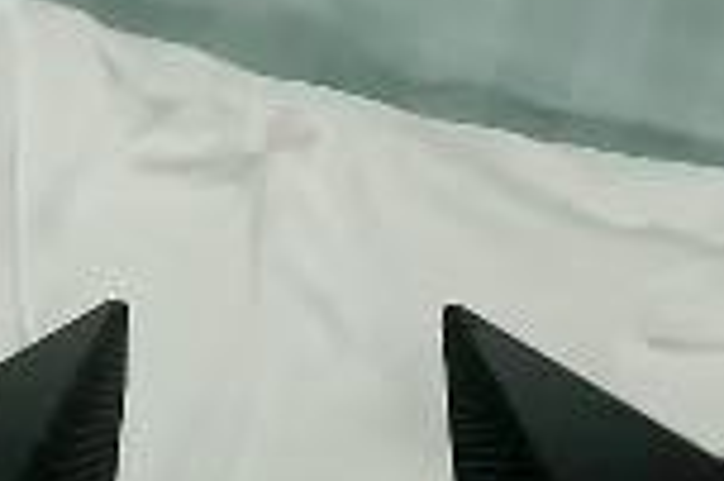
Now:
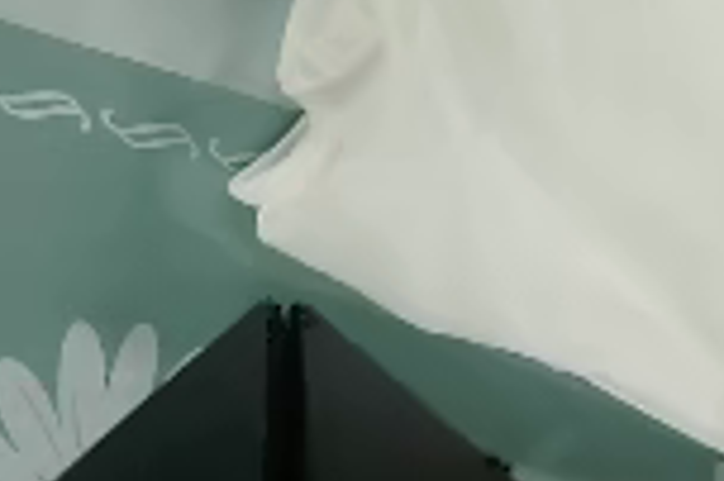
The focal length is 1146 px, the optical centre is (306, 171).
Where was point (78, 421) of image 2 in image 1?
out of view
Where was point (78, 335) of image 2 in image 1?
out of view
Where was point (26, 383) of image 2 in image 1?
out of view
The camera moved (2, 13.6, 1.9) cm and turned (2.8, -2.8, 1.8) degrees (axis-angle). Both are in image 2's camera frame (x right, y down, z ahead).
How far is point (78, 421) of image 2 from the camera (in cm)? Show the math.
Match in image 1: out of view, so can't triangulate
Depth by eye ≈ 31.5 cm
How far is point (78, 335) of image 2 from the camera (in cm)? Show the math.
Match in image 1: out of view, so can't triangulate
Depth by eye ≈ 31.4 cm
